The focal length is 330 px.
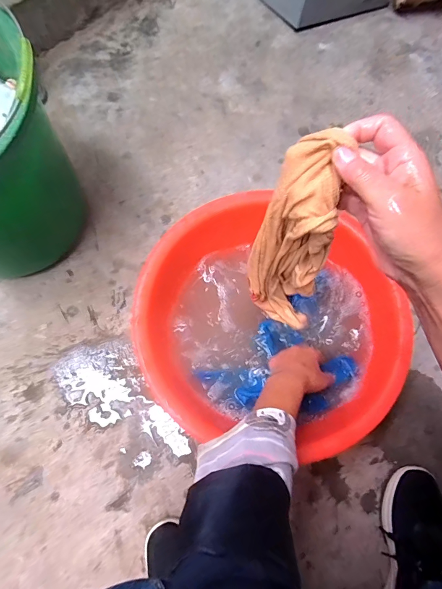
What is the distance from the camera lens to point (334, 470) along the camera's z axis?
543mm

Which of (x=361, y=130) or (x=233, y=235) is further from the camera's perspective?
(x=233, y=235)

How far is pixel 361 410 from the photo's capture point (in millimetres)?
465

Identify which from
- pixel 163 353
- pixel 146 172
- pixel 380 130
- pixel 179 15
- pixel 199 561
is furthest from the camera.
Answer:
pixel 179 15

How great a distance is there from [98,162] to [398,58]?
808mm

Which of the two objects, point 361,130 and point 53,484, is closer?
point 361,130

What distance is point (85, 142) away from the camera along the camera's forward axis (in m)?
0.75

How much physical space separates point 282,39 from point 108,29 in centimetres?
44.9

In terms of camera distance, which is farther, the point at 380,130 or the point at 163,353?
the point at 163,353

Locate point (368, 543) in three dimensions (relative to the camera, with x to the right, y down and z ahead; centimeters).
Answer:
(23.6, 39.8, 51.0)

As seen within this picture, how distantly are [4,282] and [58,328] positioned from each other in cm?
14.2

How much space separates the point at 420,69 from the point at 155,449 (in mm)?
1068

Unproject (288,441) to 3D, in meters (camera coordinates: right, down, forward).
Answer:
(0.069, 0.150, 0.330)

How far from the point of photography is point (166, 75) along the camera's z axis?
2.705 feet

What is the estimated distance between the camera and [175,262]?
0.55 metres

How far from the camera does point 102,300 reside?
2.085 ft

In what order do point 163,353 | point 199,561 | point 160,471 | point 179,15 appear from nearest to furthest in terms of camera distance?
point 199,561 < point 163,353 < point 160,471 < point 179,15

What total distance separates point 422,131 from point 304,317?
1.883 ft

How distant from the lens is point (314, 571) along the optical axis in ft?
1.63

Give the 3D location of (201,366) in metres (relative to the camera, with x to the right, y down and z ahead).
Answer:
(-0.032, 0.119, 0.538)

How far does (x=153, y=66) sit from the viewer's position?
32.69 inches

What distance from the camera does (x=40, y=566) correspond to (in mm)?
491

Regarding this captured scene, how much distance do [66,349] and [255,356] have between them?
343 millimetres
